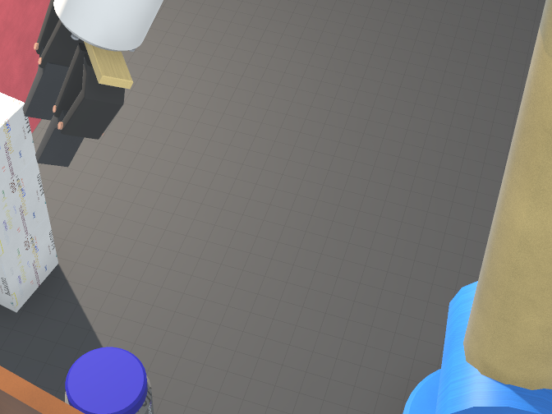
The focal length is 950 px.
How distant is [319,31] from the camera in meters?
1.138

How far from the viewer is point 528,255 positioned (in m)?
0.544

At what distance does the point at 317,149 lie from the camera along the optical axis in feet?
3.311

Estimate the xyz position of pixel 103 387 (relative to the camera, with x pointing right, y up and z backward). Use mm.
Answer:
(-121, -127, -663)

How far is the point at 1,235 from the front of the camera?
0.779 m

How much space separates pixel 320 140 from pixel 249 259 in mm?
180

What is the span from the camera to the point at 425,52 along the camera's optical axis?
1.122 metres

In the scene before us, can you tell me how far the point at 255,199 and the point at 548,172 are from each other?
0.491 meters

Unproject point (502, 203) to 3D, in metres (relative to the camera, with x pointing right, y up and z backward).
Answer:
(0.131, 0.002, -0.553)

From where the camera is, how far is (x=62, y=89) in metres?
0.561

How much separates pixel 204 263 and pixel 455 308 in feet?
0.906

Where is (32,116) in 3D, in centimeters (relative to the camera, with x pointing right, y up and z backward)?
(-16.0, 6.0, -62.0)

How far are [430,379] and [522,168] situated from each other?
322 millimetres

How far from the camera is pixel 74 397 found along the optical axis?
65.7 cm

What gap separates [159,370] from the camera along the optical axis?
2.705 ft

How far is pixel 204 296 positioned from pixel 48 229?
15.5cm

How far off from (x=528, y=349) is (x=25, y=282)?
1.502 ft

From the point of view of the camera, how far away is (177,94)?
1054mm
